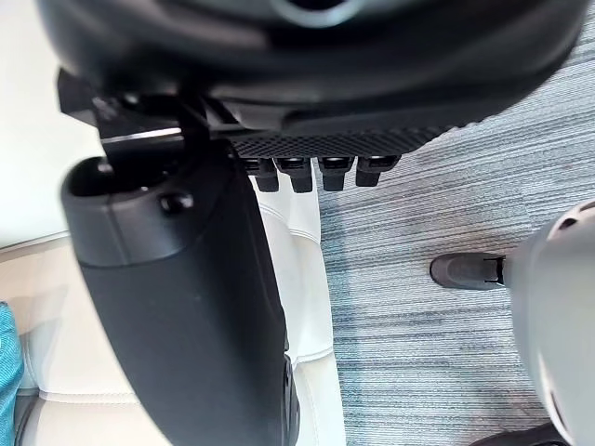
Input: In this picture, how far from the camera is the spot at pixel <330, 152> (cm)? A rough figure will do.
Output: I'd estimate 8 centimetres.
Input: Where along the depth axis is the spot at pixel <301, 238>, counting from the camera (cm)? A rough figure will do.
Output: It's about 39 centimetres away.
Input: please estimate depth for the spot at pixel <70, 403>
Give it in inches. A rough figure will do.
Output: Approximately 12 inches.
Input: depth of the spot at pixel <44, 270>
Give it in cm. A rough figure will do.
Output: The camera is 37 centimetres from the spot at pixel <44, 270>.
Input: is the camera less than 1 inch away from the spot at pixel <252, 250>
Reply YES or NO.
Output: NO
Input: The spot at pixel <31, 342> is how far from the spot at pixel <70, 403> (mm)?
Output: I get 113 millimetres.
